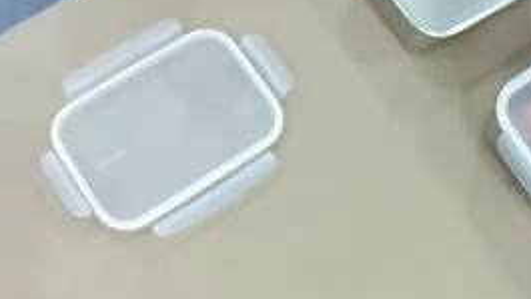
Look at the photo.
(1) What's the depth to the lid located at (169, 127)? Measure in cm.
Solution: approx. 62.2 centimeters
